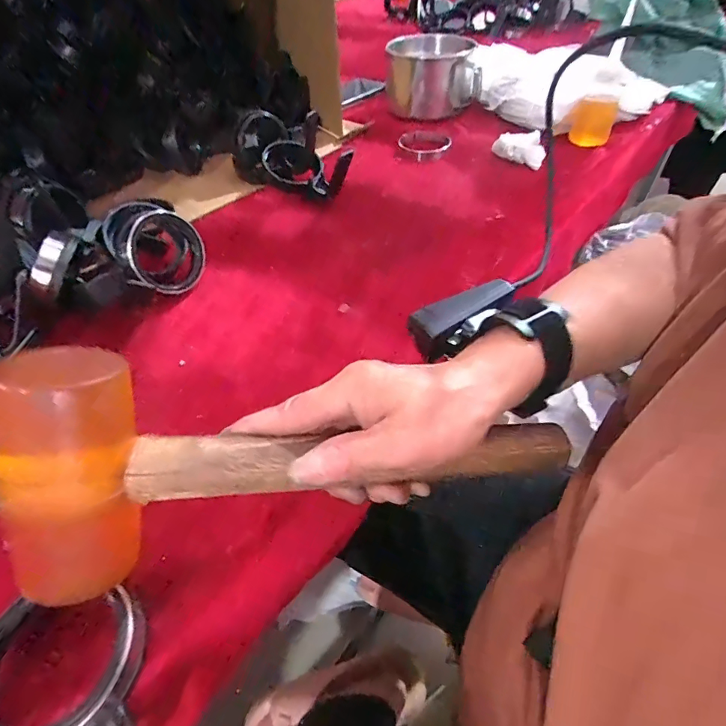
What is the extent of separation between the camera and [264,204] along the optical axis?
54.3cm

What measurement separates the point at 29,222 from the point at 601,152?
2.288ft

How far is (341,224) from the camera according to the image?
56.6cm

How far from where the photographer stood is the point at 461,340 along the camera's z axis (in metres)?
0.286

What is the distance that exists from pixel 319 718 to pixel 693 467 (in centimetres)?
58.2

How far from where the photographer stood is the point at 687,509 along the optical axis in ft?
0.613

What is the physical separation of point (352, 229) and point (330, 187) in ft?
0.192

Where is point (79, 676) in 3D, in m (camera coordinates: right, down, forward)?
(-0.137, 0.151, 0.213)

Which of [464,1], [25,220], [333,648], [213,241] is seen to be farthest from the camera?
[464,1]

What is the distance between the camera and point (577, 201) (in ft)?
2.332

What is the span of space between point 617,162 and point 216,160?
22.26 inches

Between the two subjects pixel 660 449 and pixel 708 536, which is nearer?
pixel 708 536

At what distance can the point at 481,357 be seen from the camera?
238 millimetres

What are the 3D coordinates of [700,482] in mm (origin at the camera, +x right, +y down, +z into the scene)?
(139, 49, 189)

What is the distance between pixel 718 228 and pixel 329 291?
439 millimetres

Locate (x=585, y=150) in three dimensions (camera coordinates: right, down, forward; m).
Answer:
(0.308, -0.295, 0.622)

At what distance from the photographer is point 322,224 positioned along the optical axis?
1.859ft

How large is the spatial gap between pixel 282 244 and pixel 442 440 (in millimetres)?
424

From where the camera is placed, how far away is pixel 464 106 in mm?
693

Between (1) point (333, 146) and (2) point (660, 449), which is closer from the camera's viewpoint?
(2) point (660, 449)

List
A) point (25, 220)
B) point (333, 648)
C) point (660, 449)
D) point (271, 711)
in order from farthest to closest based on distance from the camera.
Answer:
point (333, 648) > point (271, 711) > point (25, 220) > point (660, 449)

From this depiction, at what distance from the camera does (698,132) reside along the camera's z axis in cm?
72.4

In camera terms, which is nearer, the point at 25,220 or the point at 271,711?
the point at 25,220
